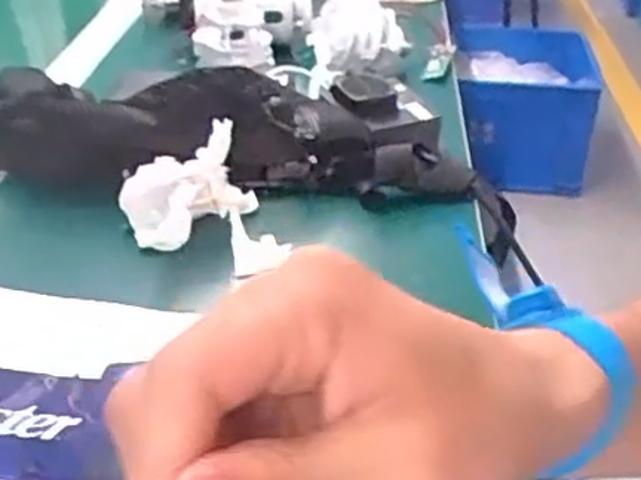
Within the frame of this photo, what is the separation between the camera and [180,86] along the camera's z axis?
57.9cm

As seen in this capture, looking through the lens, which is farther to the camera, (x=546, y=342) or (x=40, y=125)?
(x=40, y=125)

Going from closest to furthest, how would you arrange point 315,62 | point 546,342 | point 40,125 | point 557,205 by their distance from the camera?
point 546,342 → point 40,125 → point 315,62 → point 557,205

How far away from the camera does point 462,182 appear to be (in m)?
0.605

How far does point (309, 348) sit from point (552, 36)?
102.97 inches

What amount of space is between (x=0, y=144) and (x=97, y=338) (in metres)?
0.195

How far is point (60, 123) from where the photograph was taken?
0.548 meters

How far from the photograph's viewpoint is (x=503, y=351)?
208 mm

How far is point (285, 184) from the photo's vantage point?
0.594m

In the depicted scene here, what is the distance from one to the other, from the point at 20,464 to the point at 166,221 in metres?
0.204

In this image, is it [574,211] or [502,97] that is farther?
[574,211]

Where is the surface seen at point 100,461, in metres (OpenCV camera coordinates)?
(-0.100, 0.100, 0.383)

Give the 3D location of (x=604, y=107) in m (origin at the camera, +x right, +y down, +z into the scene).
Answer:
(0.736, -0.344, 2.221)

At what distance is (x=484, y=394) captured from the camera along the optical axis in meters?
0.188

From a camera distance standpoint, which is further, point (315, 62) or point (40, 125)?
point (315, 62)

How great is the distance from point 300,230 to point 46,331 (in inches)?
6.99

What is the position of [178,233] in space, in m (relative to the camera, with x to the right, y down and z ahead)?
(-0.089, -0.004, 0.530)

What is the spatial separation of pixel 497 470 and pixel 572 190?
220.6 cm

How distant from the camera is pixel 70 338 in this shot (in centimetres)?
47.6

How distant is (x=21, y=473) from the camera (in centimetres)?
37.2

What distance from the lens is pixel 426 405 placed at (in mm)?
177

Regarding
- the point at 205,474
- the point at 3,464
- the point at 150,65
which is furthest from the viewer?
the point at 150,65

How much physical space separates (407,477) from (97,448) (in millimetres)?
254
